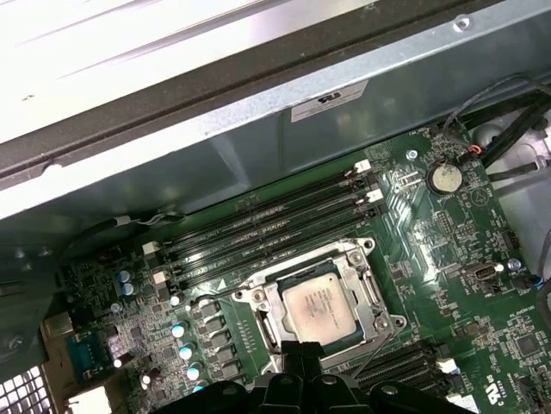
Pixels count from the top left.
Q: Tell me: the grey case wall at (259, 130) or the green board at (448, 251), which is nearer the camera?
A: The grey case wall
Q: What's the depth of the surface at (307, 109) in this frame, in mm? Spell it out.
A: One hundred thirty millimetres
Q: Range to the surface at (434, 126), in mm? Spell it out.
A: Two hundred thirty-eight millimetres
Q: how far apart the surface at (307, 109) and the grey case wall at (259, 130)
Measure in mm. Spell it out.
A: Twenty millimetres
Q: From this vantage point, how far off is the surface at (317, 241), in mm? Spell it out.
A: Two hundred thirty-three millimetres
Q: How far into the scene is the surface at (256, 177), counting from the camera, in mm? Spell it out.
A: Two hundred eight millimetres
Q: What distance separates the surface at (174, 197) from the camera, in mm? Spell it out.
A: One hundred ninety-six millimetres
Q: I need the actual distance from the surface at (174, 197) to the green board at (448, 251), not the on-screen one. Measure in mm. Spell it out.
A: One hundred eighty-three millimetres
